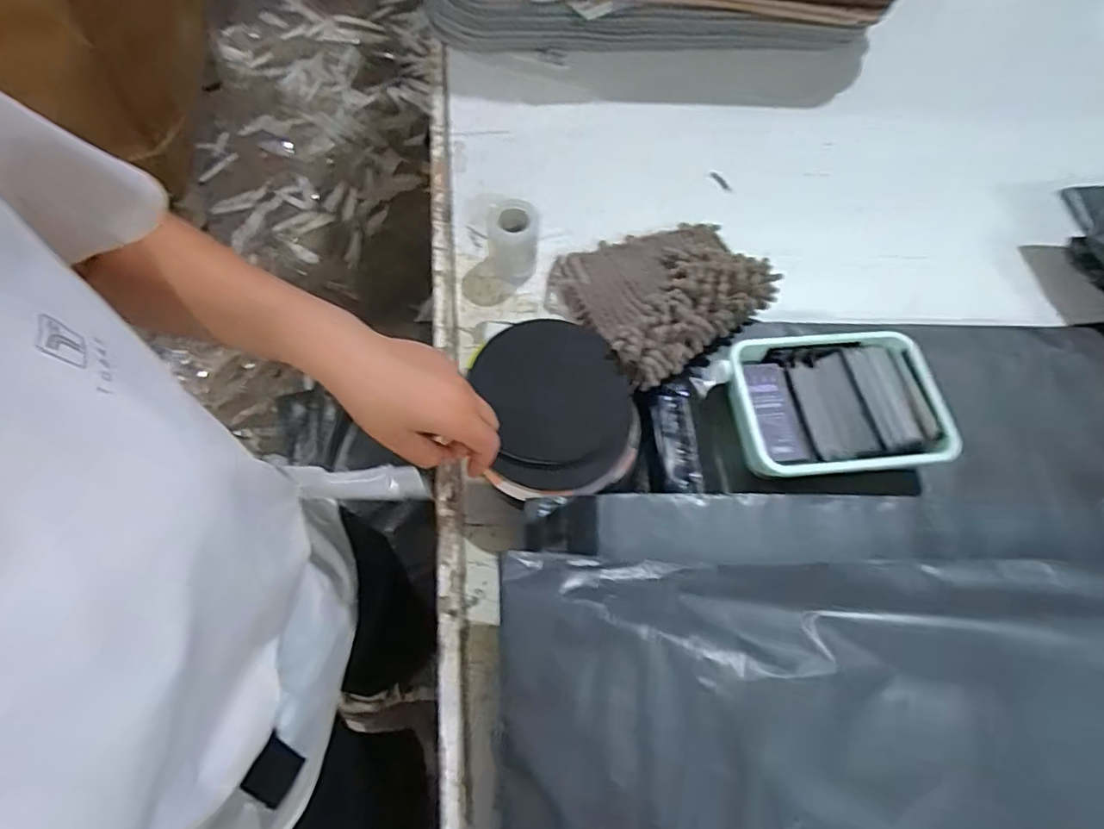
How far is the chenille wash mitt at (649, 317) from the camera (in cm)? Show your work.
Edges: (627, 373), (768, 261)
Actual size ≈ 17.4 cm
Size in the image = √((768 − 627)² + (373 − 261)²) = 180 px
Focal length ≈ 580 px
Depth = focal length × actual size ÷ size in the image = 580 × 17.4 ÷ 180 = 56.1 cm
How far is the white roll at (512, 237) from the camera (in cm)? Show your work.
Edges: (516, 199), (515, 287)
Actual size ≈ 8.9 cm
Size in the image = √((516 − 515)² + (287 − 199)²) = 88 px
Depth = focal length × actual size ÷ size in the image = 580 × 8.9 ÷ 88 = 58.7 cm
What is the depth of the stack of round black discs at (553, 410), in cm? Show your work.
Edges: (553, 319), (553, 496)
Actual size ≈ 14.5 cm
Size in the image = 496 − 319 = 177 px
Depth = focal length × actual size ÷ size in the image = 580 × 14.5 ÷ 177 = 47.5 cm
